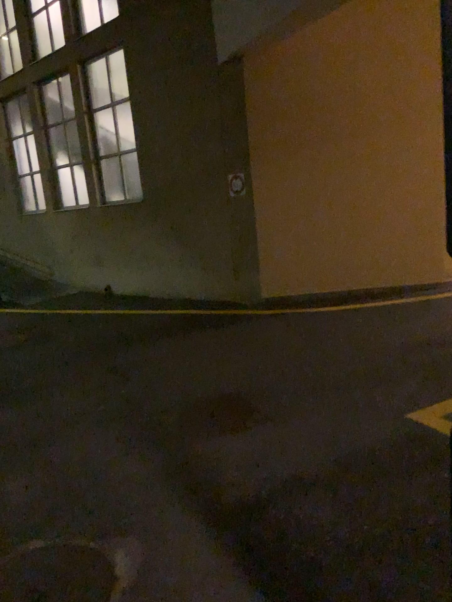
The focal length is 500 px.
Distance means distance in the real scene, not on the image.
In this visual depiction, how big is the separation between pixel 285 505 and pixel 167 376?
254cm

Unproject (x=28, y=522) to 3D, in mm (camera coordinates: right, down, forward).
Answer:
(-1027, 1190, 2609)

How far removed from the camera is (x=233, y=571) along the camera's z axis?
6.89ft

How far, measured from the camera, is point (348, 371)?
14.6ft

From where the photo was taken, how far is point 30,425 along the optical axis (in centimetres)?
401

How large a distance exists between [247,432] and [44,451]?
1413mm

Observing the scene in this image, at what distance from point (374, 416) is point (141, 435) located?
1.65 meters

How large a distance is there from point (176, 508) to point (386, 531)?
3.42ft

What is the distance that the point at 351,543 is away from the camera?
7.23ft

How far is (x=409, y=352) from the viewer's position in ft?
15.7

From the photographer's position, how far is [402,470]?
274 cm

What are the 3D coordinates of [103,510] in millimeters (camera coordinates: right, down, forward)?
(-643, 1144, 2645)

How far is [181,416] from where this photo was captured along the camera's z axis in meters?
3.84

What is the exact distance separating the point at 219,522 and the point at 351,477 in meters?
0.78

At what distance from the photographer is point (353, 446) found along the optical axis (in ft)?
10.1

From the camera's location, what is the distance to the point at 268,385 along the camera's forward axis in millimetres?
4348

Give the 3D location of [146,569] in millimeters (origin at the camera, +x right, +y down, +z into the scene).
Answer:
(-341, 1186, 2154)
